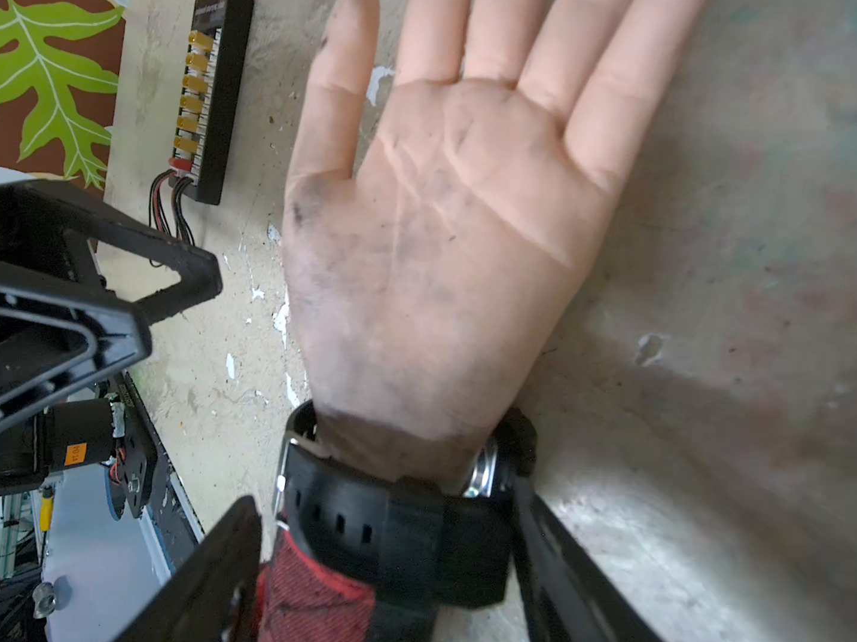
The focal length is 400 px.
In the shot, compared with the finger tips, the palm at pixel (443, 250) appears higher.
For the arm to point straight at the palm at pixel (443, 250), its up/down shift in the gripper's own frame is 50mm up.
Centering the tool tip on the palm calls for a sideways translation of 14mm right.
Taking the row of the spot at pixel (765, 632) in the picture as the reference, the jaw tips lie above it.
